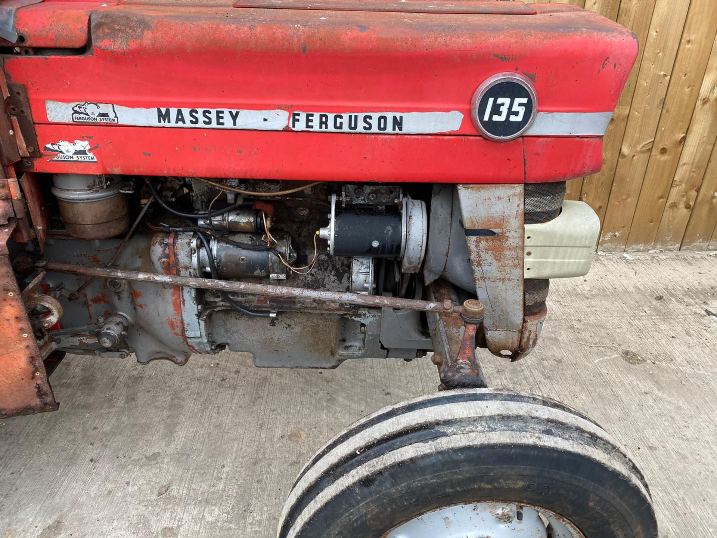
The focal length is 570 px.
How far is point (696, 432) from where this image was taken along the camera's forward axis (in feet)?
7.86

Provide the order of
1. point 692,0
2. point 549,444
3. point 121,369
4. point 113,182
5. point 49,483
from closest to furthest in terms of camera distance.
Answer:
point 549,444 → point 113,182 → point 49,483 → point 121,369 → point 692,0

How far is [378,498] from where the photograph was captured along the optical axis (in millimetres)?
1374

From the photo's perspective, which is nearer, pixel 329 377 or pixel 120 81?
pixel 120 81

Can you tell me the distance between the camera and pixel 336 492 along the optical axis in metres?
1.38

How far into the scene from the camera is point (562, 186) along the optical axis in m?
1.66

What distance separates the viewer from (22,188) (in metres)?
1.58

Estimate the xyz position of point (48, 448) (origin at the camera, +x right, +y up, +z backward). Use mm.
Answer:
(-1207, -697, -2221)

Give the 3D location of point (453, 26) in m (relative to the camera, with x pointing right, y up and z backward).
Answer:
(0.24, 0.62, -1.46)

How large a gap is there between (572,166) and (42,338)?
1.63 meters

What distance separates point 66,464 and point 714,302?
3.42m

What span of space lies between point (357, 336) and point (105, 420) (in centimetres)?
112

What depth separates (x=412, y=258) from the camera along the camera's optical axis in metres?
1.75

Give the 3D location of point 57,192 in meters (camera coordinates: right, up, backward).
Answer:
(-0.87, 0.22, -1.64)

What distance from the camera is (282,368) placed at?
2539mm

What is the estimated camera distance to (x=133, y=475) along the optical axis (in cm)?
212

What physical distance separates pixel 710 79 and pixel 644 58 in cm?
45

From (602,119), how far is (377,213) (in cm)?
68

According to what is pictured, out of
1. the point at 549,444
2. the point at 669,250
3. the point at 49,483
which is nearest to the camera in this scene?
the point at 549,444

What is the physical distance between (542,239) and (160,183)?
3.96 feet

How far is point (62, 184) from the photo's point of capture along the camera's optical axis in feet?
5.34

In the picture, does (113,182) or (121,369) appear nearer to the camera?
(113,182)
